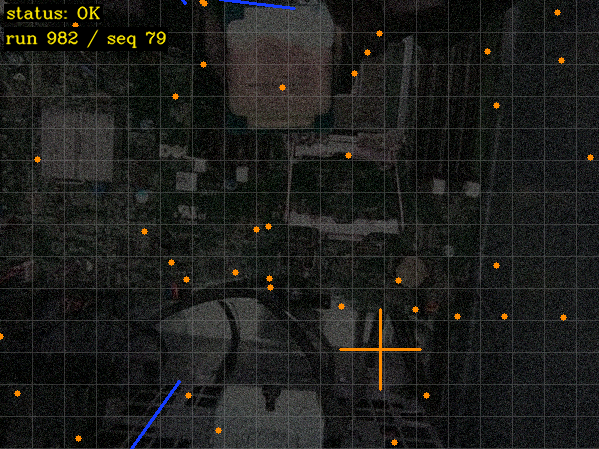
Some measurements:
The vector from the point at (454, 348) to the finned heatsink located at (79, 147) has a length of 0.272 meters.
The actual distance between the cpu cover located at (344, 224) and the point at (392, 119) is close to 0.070 meters.
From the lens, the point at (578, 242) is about 0.152 meters away.
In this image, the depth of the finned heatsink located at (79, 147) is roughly 0.217 meters.
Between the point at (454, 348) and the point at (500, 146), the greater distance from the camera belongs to the point at (454, 348).
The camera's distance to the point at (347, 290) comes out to 0.239 meters.
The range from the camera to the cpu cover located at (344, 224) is 0.233 meters.
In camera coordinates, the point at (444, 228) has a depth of 0.234 meters.
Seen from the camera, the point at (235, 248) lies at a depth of 0.236 meters.
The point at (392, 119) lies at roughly 0.226 meters from the camera.
